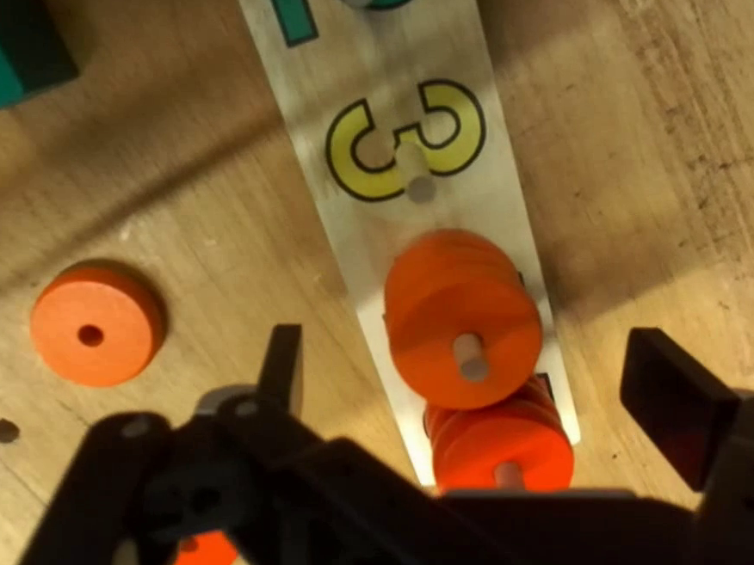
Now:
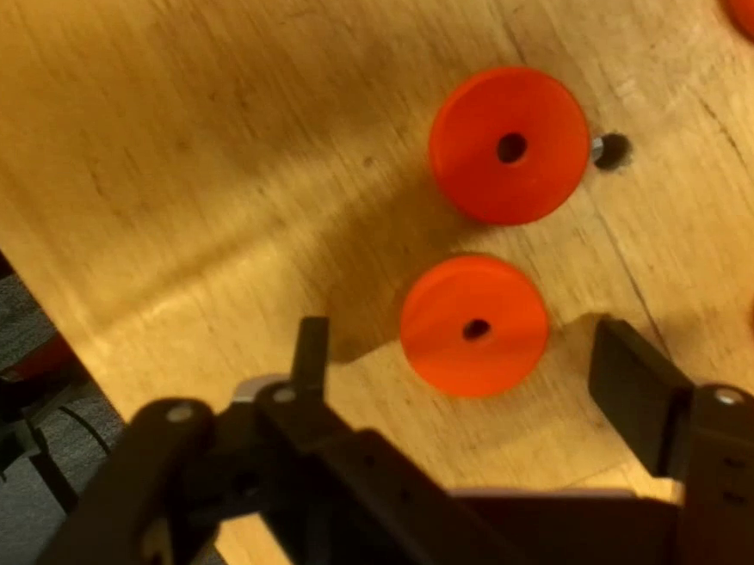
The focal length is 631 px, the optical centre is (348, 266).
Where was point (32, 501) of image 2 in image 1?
out of view
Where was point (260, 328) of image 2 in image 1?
out of view
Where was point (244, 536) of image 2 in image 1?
out of view
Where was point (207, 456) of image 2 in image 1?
on the gripper
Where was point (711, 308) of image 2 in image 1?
hidden
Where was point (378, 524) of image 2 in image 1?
on the gripper
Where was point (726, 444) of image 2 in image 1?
on the gripper
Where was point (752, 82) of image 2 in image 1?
[89, 388]
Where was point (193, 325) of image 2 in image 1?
out of view
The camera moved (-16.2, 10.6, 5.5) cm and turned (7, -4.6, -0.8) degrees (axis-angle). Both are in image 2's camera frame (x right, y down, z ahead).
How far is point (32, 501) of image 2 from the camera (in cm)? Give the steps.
In image 1: out of view, so can't triangulate
Depth by eye ≈ 34.0 cm
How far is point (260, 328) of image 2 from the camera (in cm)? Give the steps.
In image 1: out of view, so can't triangulate
Depth by eye ≈ 17.2 cm
